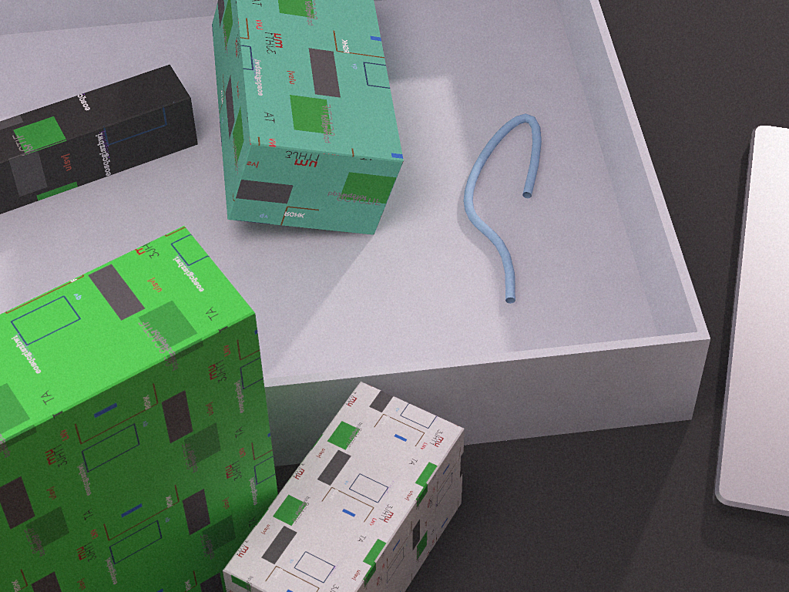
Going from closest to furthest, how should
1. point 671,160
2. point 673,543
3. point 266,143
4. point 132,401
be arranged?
1. point 132,401
2. point 673,543
3. point 266,143
4. point 671,160

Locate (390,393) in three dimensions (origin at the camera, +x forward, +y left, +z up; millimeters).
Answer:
(840, 2, -53)

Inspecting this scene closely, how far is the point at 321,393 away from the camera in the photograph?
83.3 cm

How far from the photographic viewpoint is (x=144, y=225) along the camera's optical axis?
0.995 metres

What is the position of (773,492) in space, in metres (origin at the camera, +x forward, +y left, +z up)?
(0.851, -0.207, -0.108)

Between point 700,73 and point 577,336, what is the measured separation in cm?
25.9

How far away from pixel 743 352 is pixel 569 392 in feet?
0.398

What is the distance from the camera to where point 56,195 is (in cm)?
101.3

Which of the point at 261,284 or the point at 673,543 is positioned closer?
the point at 673,543

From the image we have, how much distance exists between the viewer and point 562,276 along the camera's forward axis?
37.97 inches

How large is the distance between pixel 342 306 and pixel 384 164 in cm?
9.0

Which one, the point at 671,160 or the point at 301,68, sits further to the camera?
the point at 671,160

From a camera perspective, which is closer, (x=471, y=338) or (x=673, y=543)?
(x=673, y=543)

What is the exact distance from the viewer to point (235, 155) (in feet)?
3.131

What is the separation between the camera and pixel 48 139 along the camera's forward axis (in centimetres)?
98.5

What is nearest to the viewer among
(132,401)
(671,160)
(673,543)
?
(132,401)

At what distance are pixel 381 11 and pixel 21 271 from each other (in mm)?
334

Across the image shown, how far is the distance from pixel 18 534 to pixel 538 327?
370 mm

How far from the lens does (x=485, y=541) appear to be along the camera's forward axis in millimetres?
846

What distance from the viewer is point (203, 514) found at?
29.80 inches

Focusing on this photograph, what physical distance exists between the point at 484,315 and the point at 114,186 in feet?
0.863

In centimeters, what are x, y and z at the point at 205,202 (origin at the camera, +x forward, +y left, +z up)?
(100.8, 12.3, 6.1)

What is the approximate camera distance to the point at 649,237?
929 millimetres
